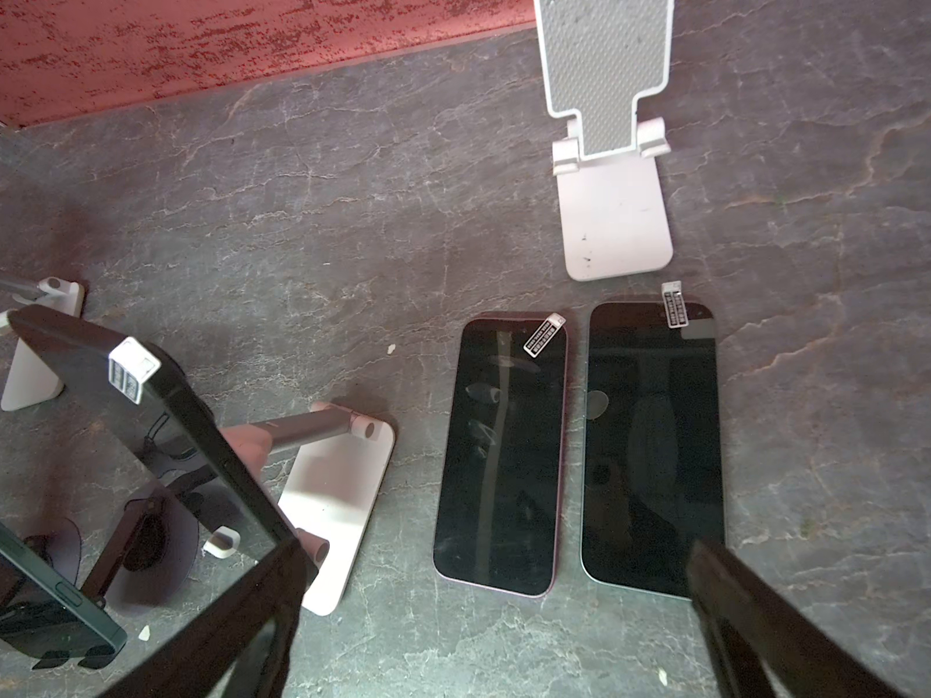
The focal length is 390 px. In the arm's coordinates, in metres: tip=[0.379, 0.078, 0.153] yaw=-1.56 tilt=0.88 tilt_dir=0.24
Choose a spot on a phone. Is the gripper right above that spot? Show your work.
Phone: at (499, 490)
Spot straight below the gripper: (556, 537)
Offset right in the picture ≈ -0.032 m
Offset up in the picture ≈ 0.022 m
Picture right, in the arm's axes = (cos(yaw), sin(yaw)) = (cos(-1.56), sin(-1.56)) = (0.011, -1.000)
Picture up, in the arm's axes = (-sin(yaw), cos(yaw)) = (1.000, 0.011)
Move = offset right × picture right + offset up × picture up = -0.032 × (0.011, -1.000) + 0.022 × (1.000, 0.011) = (0.022, 0.032) m
New position = tip + move = (0.379, 0.078) + (0.022, 0.032) = (0.401, 0.110) m
Length of the move = √(0.022² + 0.032²) = 0.039 m
Lined up (within 0.02 m)? 0.039 ≥ 0.02, so no
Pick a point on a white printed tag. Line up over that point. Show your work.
White printed tag: at (553, 323)
Spot straight below the gripper: (556, 537)
Offset right in the picture ≈ 0.004 m
Offset up in the picture ≈ 0.115 m
Picture right, in the arm's axes = (cos(yaw), sin(yaw)) = (cos(-1.56), sin(-1.56)) = (0.011, -1.000)
Picture up, in the arm's axes = (-sin(yaw), cos(yaw)) = (1.000, 0.011)
Move = offset right × picture right + offset up × picture up = 0.004 × (0.011, -1.000) + 0.115 × (1.000, 0.011) = (0.115, -0.003) m
New position = tip + move = (0.379, 0.078) + (0.115, -0.003) = (0.494, 0.075) m
Length of the move = √(0.115² + (-0.003)²) = 0.115 m
Already lined up (within 0.02 m)? 0.115 ≥ 0.02, so no
